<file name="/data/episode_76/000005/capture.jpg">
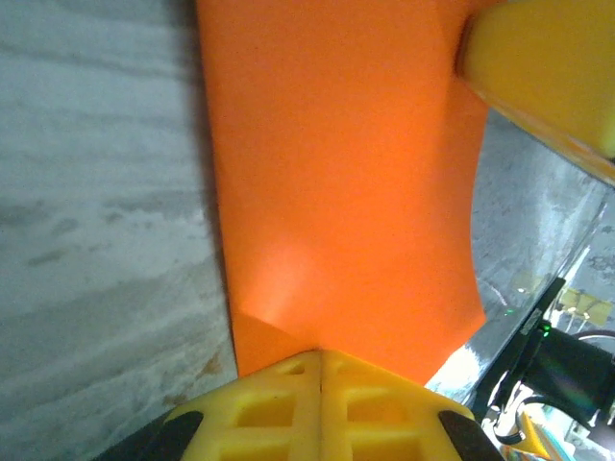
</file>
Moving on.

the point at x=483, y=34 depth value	83 millimetres
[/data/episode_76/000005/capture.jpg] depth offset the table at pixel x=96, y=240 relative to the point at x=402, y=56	-30 millimetres
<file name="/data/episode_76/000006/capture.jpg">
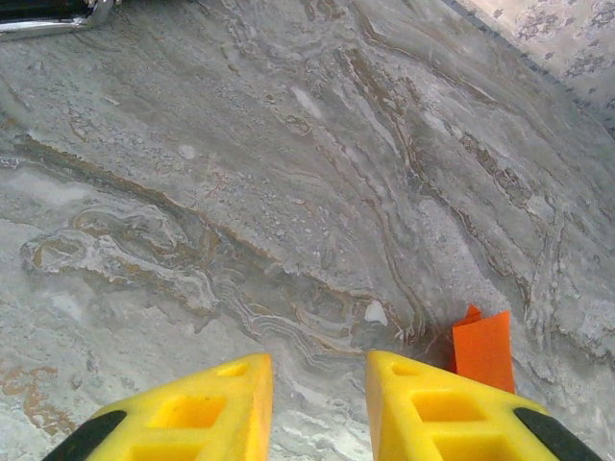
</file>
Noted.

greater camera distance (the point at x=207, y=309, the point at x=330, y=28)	The point at x=330, y=28
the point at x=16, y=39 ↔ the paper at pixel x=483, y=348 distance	394 millimetres
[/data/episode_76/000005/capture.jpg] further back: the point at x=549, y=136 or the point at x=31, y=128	The point at x=549, y=136
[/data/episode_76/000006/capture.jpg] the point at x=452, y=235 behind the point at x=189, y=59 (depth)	87 millimetres
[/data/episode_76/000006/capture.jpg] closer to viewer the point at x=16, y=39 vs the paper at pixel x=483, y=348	The point at x=16, y=39
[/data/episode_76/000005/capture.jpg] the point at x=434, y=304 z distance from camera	130 millimetres
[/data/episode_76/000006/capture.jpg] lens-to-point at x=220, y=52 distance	285 millimetres
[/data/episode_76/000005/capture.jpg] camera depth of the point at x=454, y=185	113 millimetres
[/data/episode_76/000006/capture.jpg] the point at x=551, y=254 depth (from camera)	434 millimetres
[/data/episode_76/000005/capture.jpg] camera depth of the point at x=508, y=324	285 millimetres
